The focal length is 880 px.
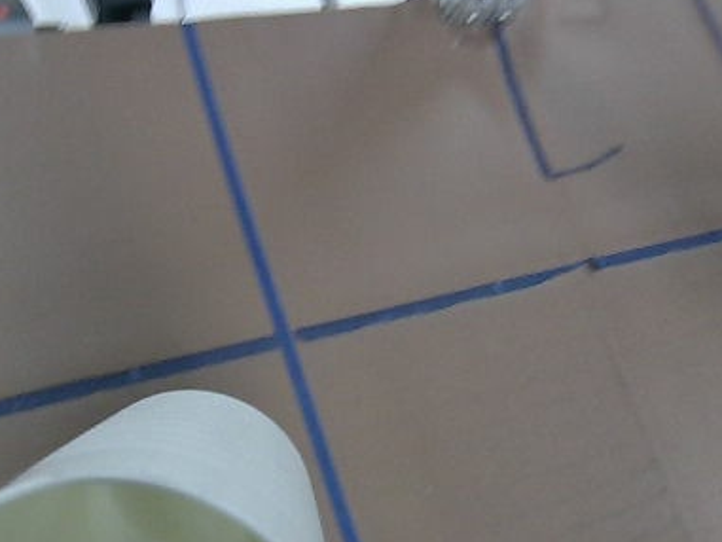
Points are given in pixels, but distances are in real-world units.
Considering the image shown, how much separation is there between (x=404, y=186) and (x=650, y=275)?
0.204 meters

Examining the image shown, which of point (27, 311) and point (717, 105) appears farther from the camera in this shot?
point (717, 105)

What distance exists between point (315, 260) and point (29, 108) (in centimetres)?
20.5

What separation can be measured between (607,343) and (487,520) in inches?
6.62

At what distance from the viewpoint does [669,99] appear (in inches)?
30.33

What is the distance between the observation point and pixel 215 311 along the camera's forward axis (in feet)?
1.752

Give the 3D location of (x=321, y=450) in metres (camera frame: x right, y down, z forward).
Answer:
(-0.024, 0.108, 0.523)

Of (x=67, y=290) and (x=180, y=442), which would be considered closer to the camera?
(x=180, y=442)

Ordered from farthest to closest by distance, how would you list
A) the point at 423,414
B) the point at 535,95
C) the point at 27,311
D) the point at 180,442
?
the point at 535,95
the point at 423,414
the point at 27,311
the point at 180,442

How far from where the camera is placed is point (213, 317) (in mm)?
532

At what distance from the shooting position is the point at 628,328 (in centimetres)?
65.1

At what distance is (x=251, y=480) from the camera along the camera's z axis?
6.16 inches

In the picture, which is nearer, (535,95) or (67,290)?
(67,290)

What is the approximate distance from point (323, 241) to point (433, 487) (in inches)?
6.87

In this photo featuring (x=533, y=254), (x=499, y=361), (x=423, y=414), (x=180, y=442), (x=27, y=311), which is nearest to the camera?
(x=180, y=442)

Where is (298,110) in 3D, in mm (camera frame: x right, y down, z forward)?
(-44, -112, 620)

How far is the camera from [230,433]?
0.591ft

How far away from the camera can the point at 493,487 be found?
556 mm

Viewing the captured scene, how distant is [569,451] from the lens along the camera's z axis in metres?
0.589

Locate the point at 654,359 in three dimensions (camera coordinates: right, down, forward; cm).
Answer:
(21.0, 6.4, 64.9)

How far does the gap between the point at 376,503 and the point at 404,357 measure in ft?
0.324

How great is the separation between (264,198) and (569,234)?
23.5 cm

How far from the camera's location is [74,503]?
0.637 feet
